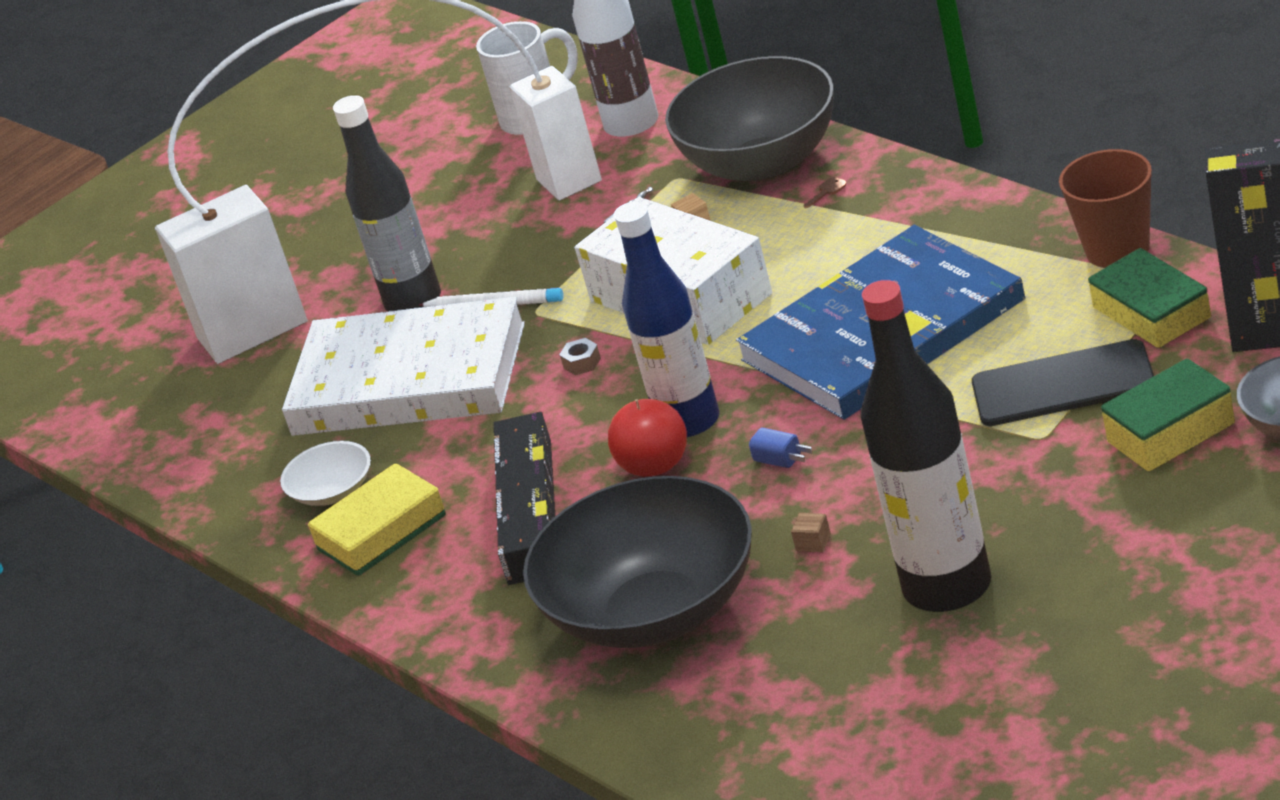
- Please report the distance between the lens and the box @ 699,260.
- roughly 3.00 m
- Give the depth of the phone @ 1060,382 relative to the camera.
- roughly 2.82 m
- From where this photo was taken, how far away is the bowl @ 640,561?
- roughly 2.76 m
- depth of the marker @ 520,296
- roughly 3.12 m
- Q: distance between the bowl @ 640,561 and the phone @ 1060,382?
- roughly 0.41 m
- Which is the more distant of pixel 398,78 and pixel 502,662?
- pixel 398,78
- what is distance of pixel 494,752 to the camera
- roughly 3.96 m
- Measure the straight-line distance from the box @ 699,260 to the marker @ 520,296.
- roughly 0.21 m
